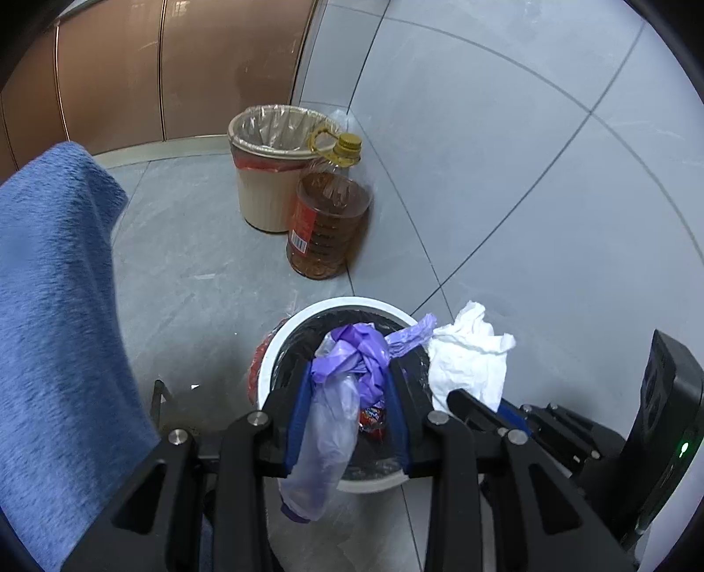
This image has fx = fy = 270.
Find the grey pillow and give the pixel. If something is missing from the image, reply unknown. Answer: unknown
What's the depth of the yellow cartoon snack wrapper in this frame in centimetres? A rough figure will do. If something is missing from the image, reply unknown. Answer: unknown
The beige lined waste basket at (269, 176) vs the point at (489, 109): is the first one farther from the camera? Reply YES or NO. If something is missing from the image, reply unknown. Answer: YES.
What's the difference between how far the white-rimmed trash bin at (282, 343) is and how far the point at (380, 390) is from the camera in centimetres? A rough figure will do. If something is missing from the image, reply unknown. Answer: 20 centimetres.
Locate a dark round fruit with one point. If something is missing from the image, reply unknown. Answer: unknown
